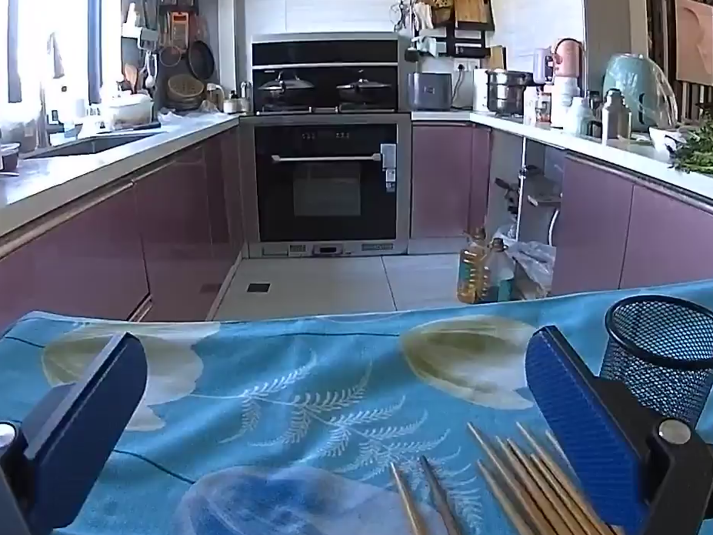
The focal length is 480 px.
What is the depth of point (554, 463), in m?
0.246
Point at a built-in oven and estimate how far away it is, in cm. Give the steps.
Position in the image: (331, 184)
Edge pixels: (254, 186), (409, 183)
Size in pixels = sqrt((409 - 254)**2 + (186 - 183)**2) = 155 px
Actual size ~ 82.7 cm
Distance from the camera = focal length * actual size / size in pixels = 480 * 82.7 / 155 = 256.1 cm
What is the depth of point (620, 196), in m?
1.085
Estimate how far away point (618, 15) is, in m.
1.670
